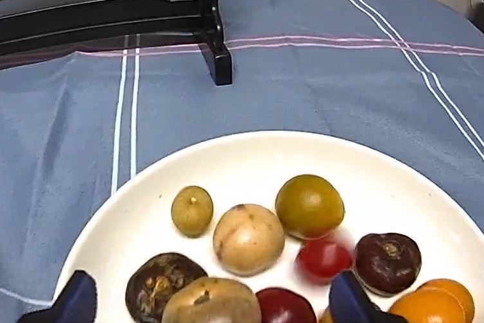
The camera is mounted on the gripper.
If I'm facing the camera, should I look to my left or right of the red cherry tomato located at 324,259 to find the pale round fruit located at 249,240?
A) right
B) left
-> A
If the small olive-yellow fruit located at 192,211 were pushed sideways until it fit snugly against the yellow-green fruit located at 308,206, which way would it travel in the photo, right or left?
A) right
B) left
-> A
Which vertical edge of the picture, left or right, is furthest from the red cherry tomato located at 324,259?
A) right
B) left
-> B
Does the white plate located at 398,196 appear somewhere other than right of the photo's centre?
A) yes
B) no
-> B
